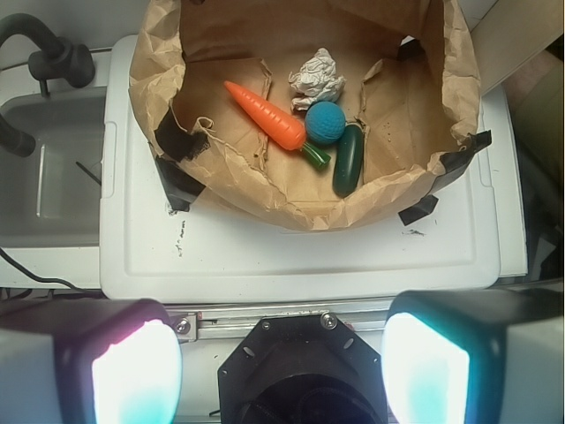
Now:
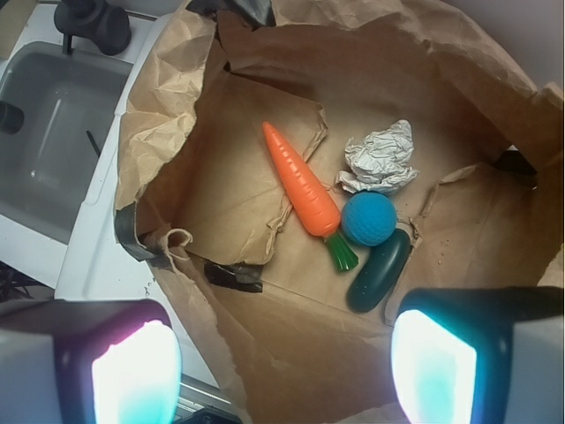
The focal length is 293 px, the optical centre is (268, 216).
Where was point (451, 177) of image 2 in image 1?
[369, 74]
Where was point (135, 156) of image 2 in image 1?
[156, 92]
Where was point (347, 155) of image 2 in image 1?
[292, 84]
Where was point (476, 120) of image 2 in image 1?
[370, 31]
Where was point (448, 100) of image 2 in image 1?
[346, 24]
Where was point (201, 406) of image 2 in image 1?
[253, 323]
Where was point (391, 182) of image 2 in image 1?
[329, 86]
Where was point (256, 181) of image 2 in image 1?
[234, 130]
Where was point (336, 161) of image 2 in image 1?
[286, 96]
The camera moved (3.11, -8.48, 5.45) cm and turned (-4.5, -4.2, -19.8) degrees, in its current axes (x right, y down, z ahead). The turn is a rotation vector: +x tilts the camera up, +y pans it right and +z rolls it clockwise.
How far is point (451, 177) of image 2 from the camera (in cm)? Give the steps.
Match in image 1: (369, 74)
Lens distortion: too large to triangulate
Depth ~ 20.5 cm
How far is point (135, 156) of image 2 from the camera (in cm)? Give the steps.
Match in image 1: (156, 92)
Lens distortion: small
Corrected for the turn = (156, 92) rotated by (4.5, 4.2, 19.8) degrees = (229, 39)
Parallax in y = 39 - 156 = -117 px
Pixels from centre = 39 - 216 = -177 px
Depth = (focal length * move down - pixels from centre * move ahead) / parallax = (293 * (-8.48) - (-177) * 5.45) / (-117) = (-2484.64 - (-964.65)) / (-117) = -1519.99 / (-117) = 13.0 cm
